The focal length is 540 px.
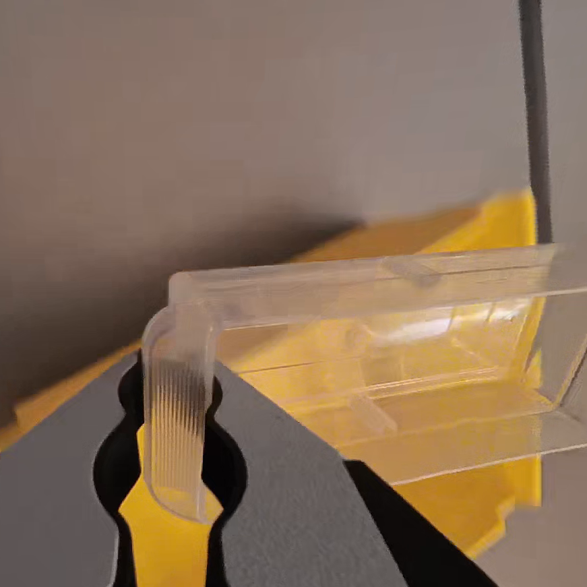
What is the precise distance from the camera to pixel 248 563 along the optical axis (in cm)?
7.0

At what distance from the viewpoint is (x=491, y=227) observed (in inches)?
13.31

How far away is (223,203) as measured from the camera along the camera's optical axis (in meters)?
0.329

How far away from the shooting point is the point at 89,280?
28.1cm

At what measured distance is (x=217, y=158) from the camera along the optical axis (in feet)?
1.060

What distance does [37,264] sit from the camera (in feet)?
0.861

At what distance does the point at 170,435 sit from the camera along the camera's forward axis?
4.65 inches

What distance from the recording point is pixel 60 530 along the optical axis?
0.231 ft

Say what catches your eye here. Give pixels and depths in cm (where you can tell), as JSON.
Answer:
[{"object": "yellow bin", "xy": [466, 505], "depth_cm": 39.3}, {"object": "clear plastic drawer", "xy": [408, 371]}]

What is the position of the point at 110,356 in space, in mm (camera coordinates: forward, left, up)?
(289, 104, -34)

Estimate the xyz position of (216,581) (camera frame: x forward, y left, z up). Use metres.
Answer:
(0.067, 0.010, -0.039)
